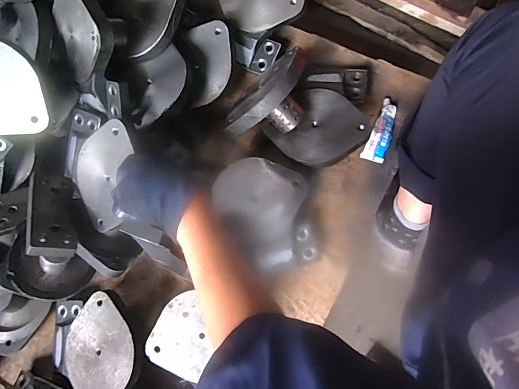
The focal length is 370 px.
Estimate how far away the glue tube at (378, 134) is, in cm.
62.8
